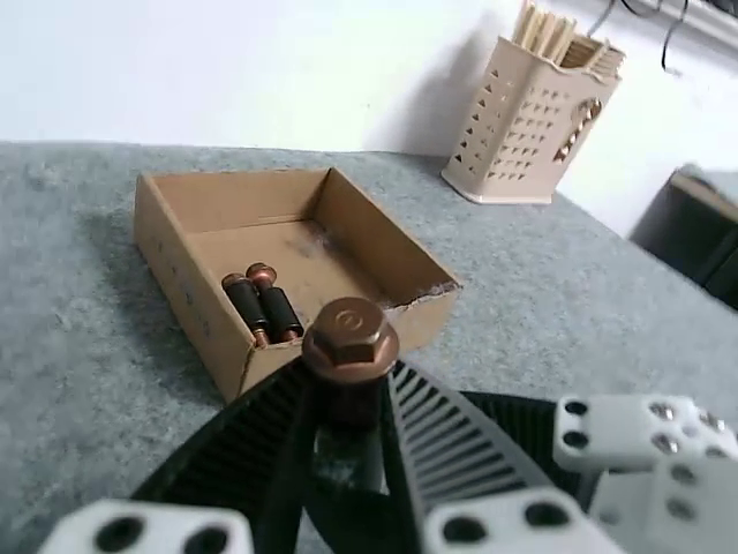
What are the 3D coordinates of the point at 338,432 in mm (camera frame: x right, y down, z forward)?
(-7, 37, 125)

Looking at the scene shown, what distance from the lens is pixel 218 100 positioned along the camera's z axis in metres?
0.490

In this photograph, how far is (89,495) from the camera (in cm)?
21.1

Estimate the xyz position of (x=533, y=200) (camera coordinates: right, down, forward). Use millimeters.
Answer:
(208, -99, 663)

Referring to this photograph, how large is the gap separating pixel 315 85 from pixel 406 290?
0.275 meters

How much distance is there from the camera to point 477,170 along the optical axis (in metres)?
0.598

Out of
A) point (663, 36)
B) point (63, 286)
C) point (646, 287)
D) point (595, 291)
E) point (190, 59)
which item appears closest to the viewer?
point (63, 286)

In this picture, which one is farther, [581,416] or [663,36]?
[663,36]

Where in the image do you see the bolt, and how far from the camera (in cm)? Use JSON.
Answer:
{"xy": [351, 334], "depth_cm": 11.4}

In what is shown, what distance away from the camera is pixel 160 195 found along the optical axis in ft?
1.047

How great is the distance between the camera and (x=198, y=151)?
0.495 metres

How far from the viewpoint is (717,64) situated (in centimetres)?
95.7

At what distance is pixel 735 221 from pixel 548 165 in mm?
840

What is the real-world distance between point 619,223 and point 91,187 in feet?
3.672

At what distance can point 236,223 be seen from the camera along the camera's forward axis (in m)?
0.393

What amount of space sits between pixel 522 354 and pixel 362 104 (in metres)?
0.343

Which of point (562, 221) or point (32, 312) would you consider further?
point (562, 221)

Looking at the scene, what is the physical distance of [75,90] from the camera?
416 millimetres
